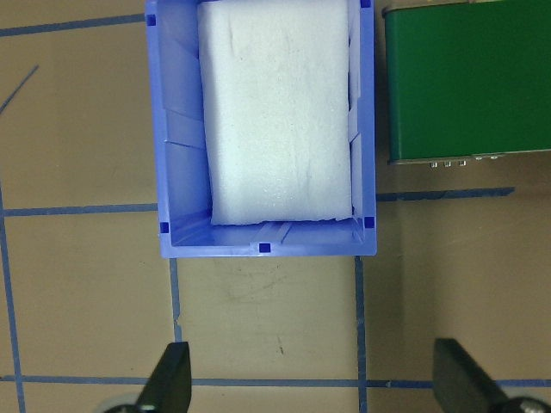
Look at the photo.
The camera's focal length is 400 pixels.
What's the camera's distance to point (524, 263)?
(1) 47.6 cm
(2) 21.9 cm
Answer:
(1) 47.6 cm
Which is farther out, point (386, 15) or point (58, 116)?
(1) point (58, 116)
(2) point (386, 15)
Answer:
(1) point (58, 116)
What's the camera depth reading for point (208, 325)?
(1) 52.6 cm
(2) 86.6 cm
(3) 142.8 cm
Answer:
(1) 52.6 cm
